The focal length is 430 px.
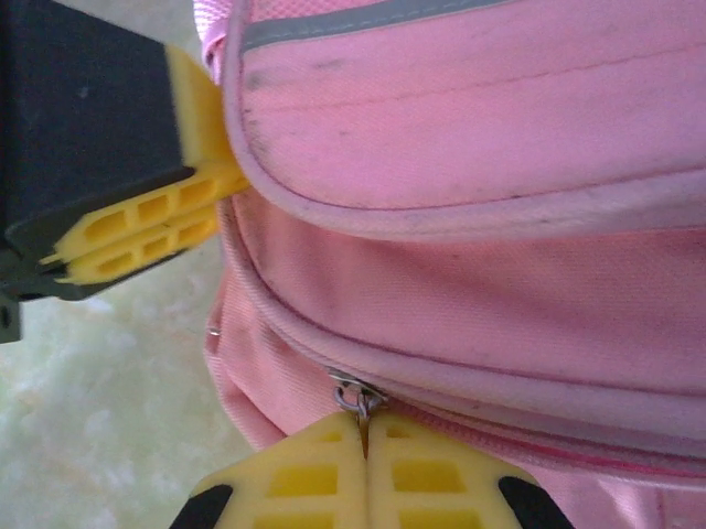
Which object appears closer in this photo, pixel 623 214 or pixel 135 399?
pixel 623 214

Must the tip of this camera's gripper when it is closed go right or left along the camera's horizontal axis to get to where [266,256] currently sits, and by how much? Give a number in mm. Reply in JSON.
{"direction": "left", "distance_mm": 25}

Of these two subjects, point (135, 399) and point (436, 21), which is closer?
point (436, 21)

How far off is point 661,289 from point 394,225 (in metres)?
0.051

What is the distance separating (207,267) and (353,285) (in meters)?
0.145

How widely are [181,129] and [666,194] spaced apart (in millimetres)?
100

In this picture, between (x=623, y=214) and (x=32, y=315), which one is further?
(x=32, y=315)

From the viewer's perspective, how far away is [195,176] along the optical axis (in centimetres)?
10.5

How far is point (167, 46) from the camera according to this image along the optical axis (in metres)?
0.108

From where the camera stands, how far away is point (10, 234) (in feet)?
0.270

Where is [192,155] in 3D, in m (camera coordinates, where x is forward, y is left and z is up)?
(0.100, 0.038, 0.026)

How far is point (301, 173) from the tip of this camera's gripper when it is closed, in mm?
58

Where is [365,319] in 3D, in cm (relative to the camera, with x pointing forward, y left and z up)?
(9.4, -0.2, -1.2)

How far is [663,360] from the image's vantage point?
76 mm

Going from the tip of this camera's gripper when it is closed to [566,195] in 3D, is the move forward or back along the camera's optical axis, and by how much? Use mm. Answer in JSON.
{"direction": "back", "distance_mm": 18}

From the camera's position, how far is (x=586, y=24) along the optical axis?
8.0 centimetres

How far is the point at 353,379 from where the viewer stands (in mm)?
94

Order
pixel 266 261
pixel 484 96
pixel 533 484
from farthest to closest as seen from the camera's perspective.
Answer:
1. pixel 266 261
2. pixel 484 96
3. pixel 533 484

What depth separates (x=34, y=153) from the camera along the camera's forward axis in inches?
3.38

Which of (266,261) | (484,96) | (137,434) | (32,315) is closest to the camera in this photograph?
(484,96)

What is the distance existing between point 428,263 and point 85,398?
0.689 feet

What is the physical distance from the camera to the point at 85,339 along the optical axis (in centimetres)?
22.8

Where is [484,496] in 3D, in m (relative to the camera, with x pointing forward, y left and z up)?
(0.059, -0.018, -0.032)

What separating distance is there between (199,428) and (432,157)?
0.174 metres

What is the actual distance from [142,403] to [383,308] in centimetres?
17.1

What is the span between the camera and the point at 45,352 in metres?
0.232

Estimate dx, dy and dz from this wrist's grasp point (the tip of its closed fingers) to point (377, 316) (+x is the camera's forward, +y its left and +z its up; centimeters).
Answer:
(0.0, -0.3, 2.5)
